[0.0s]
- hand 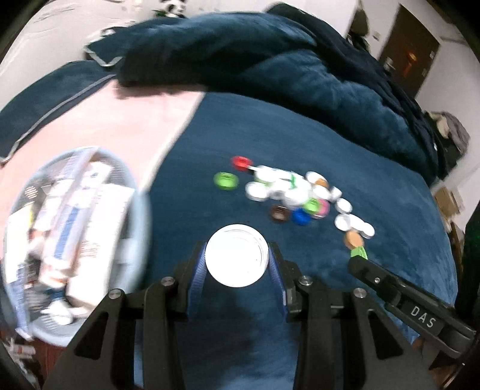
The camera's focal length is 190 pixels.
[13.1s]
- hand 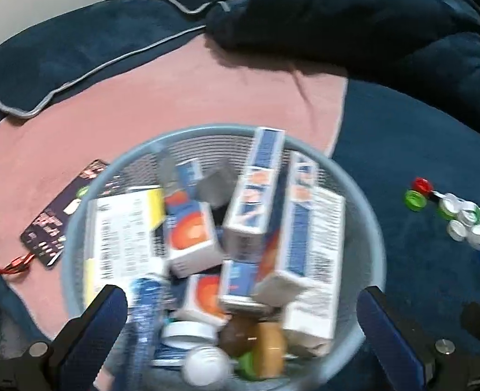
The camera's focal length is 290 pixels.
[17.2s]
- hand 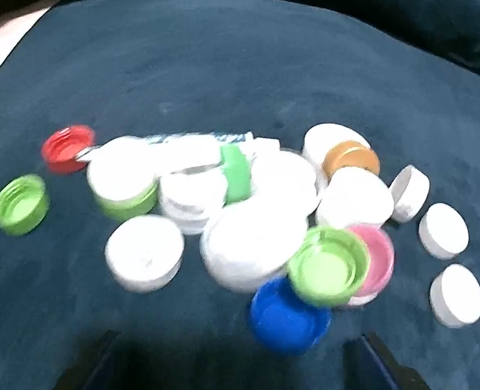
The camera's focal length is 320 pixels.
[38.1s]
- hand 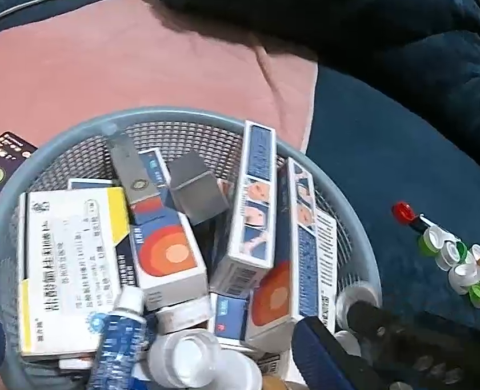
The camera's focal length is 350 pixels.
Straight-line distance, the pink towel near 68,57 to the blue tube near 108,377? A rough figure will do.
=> Approximately 43cm.
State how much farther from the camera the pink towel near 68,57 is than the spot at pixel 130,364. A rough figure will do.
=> Approximately 28cm.
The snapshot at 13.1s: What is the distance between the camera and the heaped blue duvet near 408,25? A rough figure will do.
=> Approximately 44cm.
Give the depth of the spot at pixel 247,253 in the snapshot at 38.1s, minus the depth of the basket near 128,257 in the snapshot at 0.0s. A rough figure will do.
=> 4cm.
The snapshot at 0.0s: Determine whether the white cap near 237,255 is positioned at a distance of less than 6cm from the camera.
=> No.
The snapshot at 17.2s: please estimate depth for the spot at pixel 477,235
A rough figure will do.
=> Approximately 17cm.
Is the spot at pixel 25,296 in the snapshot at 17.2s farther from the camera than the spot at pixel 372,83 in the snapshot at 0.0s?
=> No.
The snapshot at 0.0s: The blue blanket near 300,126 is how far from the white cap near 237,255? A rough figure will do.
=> Approximately 49cm.
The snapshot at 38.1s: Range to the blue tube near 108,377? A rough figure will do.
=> Approximately 12cm.
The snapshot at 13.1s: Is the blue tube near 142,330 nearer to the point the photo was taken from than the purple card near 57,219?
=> Yes.
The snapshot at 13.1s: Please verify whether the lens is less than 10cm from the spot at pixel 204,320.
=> No.
